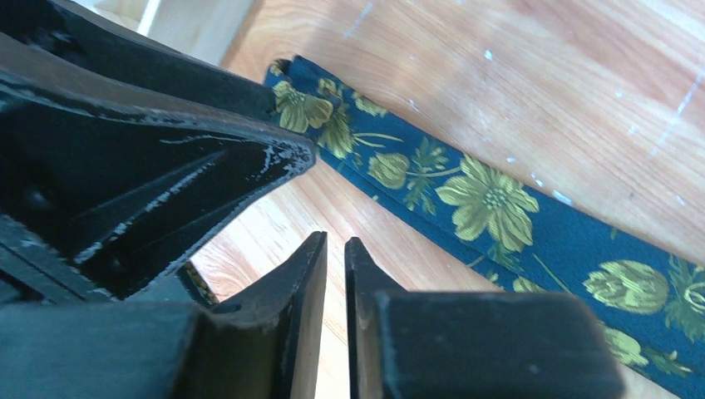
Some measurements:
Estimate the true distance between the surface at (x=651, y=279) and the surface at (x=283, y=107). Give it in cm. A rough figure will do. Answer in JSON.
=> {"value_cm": 17}
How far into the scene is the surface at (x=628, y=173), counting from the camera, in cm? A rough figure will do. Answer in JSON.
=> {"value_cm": 14}
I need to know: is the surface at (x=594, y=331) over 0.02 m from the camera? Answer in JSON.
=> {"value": true}
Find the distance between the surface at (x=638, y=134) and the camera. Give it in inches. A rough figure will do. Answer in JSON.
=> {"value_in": 5}
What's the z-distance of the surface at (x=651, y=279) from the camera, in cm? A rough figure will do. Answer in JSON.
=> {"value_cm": 13}
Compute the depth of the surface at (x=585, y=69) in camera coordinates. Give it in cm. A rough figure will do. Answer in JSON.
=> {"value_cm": 14}
